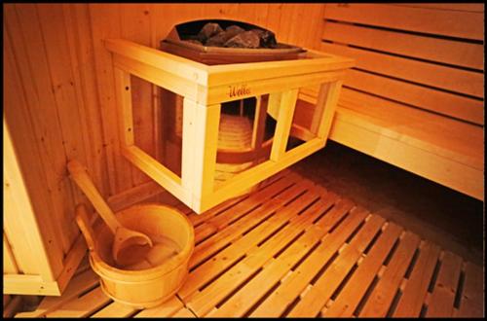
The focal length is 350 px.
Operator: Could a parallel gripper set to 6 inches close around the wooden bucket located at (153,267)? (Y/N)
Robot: N
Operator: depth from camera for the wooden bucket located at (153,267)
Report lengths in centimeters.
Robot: The wooden bucket located at (153,267) sits about 101 centimeters away.
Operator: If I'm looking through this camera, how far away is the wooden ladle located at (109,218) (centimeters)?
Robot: Looks like 102 centimeters.
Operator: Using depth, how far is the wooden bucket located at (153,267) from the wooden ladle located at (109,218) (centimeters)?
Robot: Best guess: 19 centimeters.
